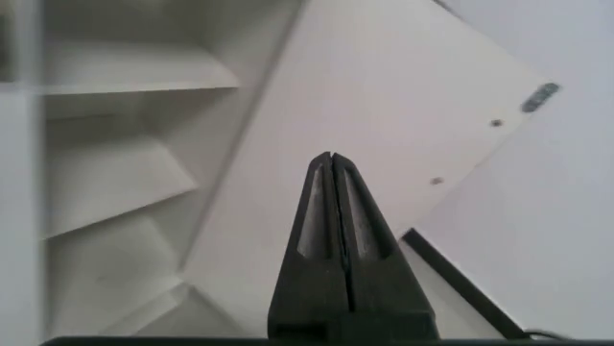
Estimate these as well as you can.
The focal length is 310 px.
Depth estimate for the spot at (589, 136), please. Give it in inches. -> I'd say 20.1 inches.
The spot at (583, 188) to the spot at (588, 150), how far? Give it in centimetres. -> Just about 6.8 centimetres.
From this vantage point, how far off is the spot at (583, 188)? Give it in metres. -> 0.529 metres.
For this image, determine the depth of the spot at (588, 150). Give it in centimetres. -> 51.4 centimetres.
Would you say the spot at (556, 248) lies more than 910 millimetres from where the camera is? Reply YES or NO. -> NO
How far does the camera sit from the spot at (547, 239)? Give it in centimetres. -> Somewhere near 57.9 centimetres.
